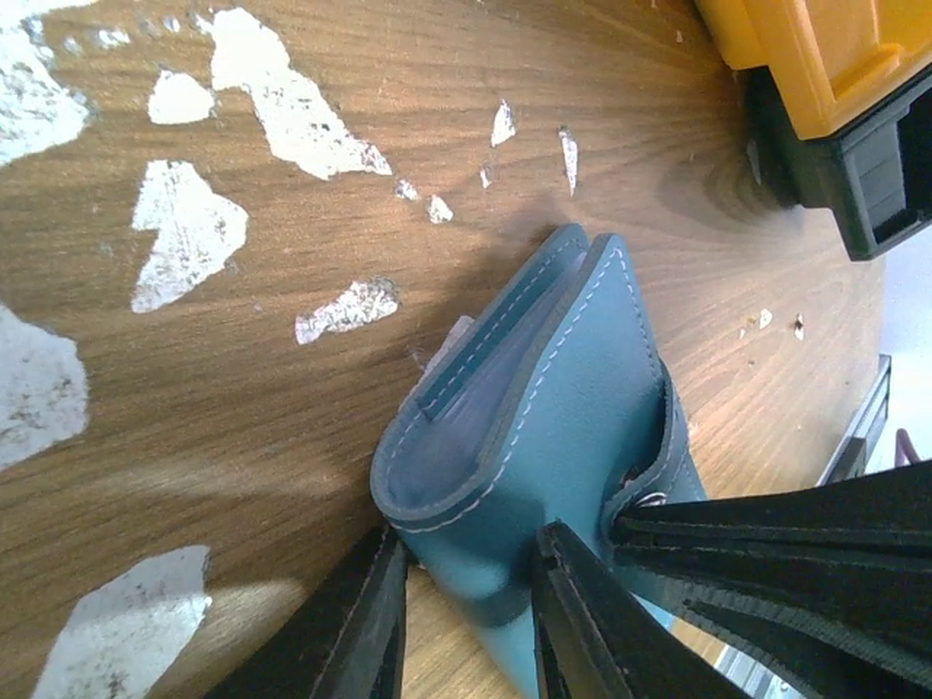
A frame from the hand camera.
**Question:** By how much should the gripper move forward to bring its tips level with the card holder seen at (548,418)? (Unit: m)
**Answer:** Around 0.009 m to go.

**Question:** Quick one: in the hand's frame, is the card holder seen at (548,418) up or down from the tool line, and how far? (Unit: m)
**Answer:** Shift 0.022 m up.

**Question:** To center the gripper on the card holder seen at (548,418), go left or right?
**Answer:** From what I can see, right.

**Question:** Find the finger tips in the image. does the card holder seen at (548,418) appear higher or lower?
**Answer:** The card holder seen at (548,418) is higher in the image.

